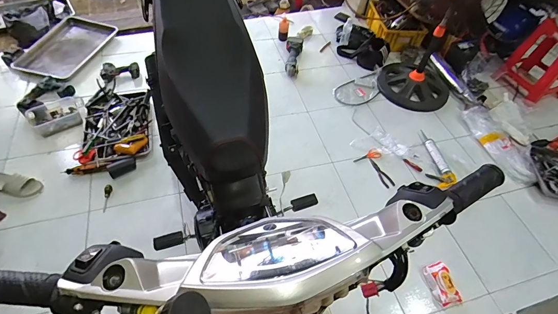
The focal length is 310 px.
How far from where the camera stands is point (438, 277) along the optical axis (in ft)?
4.43

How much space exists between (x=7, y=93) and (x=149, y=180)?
4.801 feet

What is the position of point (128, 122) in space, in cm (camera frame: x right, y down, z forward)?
(-85.2, -19.7, 176.0)

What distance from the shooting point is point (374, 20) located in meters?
2.55

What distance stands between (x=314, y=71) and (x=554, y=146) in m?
1.56

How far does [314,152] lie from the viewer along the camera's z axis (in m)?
1.80

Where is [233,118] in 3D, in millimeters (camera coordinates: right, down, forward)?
(-112, -95, 758)

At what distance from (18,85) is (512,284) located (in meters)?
3.12

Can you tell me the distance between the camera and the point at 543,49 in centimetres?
212.2

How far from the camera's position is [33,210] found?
4.779 ft

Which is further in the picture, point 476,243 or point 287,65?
point 287,65

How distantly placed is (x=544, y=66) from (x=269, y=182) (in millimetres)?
2149

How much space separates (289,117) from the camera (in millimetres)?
2012

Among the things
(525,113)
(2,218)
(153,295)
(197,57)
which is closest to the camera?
(153,295)

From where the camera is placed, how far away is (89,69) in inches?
80.28

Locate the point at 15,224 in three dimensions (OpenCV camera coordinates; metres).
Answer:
(-1.189, 0.306, 1.407)

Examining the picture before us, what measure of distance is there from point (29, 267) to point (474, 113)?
252.5 centimetres

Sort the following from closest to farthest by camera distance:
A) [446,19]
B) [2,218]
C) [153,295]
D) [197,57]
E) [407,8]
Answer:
[153,295], [197,57], [2,218], [446,19], [407,8]

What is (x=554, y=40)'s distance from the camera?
2.01 metres

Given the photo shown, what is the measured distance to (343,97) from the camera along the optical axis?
6.941 feet

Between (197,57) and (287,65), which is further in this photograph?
(287,65)

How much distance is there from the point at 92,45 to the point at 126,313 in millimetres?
2479

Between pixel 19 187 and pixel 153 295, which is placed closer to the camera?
pixel 153 295
